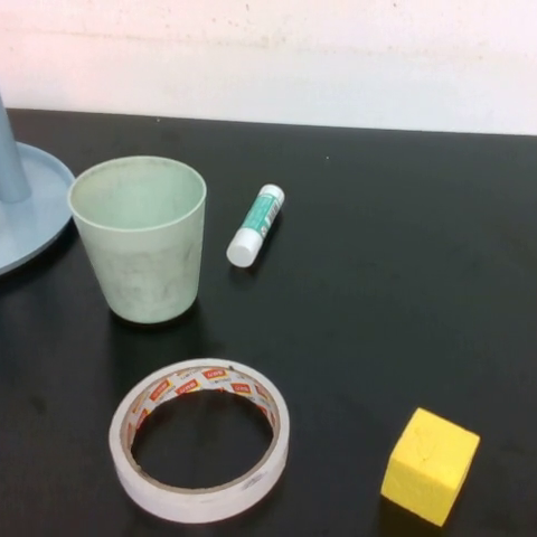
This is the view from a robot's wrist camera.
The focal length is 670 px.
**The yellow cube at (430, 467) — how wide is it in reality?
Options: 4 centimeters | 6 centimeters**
4 centimeters

